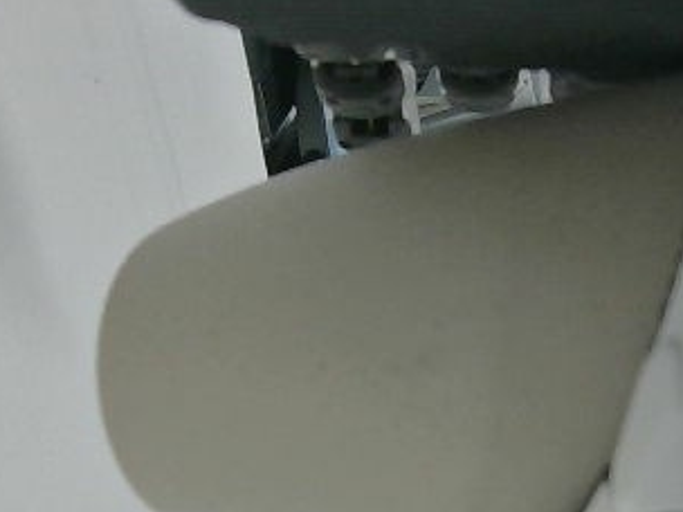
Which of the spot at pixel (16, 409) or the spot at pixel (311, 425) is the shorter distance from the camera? The spot at pixel (311, 425).
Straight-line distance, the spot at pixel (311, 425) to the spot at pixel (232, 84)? 42.9 cm.
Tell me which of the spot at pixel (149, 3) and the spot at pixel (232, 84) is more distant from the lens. The spot at pixel (232, 84).
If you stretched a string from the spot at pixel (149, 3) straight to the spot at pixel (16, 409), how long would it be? 19.2 cm.
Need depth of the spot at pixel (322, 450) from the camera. 12.5 cm.
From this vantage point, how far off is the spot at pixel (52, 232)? 36.7 cm.
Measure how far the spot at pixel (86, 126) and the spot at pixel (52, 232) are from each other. 4.8 cm.
